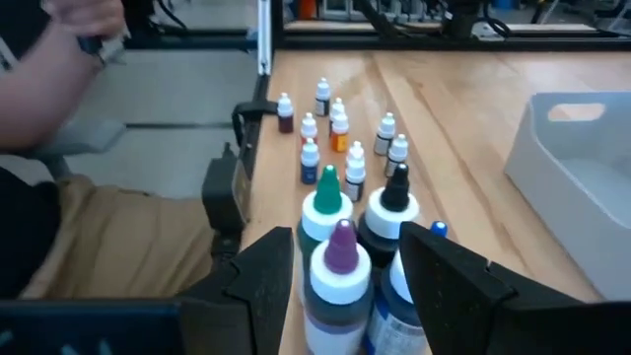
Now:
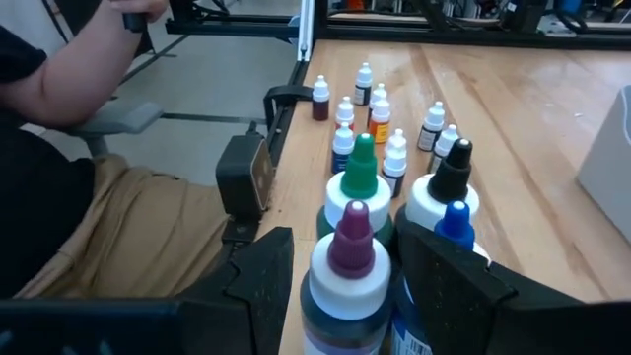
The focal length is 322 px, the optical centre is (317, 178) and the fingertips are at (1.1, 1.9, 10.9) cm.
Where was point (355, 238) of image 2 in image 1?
[344, 245]
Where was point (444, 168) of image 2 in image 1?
[389, 185]
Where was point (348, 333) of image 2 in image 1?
[340, 314]
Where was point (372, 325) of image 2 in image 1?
[359, 309]
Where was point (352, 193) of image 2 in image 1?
[323, 210]
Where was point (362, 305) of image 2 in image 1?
[351, 293]
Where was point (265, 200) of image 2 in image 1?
[246, 214]
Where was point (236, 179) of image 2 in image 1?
[220, 199]
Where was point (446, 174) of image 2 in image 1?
[391, 190]
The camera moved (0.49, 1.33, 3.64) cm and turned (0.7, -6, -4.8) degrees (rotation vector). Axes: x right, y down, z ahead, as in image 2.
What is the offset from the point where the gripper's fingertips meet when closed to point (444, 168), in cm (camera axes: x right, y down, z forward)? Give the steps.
In image 1: (389, 185)
Lens distortion: small
Without the rotation = (389, 185) rotated by (-0.7, 6, 4.8) degrees = (424, 197)
Disparity in y = 197 - 168 = 29 px
Pixels from centre = 197 - 178 = 19 px
Depth = (focal length · move down - pixels from centre · move ahead) / disparity = (322 · 1.33 - 19 · 3.64) / 29 = (428.26 - 69.16) / 29 = 359.1 / 29 = 12.4 cm
Right of the camera = (x - centre x) · depth / focal length = (444 - 317) · 12.4 / 322 = 4.9 cm
Down from the camera = (y - centre y) · depth / focal length = (168 - 178) · 12.4 / 322 = -0.4 cm
From the fingertips = (right, down, depth) - fingertips = (4.9, -0.4, 12.4) - (1.1, 1.9, 10.9) = (3.8, -2.3, 1.5) cm
Is that point where the fingertips would close? no
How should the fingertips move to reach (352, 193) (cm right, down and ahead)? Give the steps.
In image 1: (323, 210)
Lens distortion: small
Without the rotation = (323, 210) rotated by (-0.7, 6, 4.8) degrees = (354, 216)
Disparity in y = 216 - 193 = 23 px
Pixels from centre = 216 - 178 = 38 px
Depth = (focal length · move down - pixels from centre · move ahead) / disparity = (322 · 1.33 - 38 · 3.64) / 23 = (428.26 - 138.32) / 23 = 289.94 / 23 = 12.6 cm
Right of the camera = (x - centre x) · depth / focal length = (352 - 317) · 12.6 / 322 = 1.4 cm
Down from the camera = (y - centre y) · depth / focal length = (193 - 178) · 12.6 / 322 = 0.6 cm
From the fingertips = (right, down, depth) - fingertips = (1.4, 0.6, 12.6) - (1.1, 1.9, 10.9) = (0.3, -1.3, 1.7) cm
Is that point where the fingertips would close? no
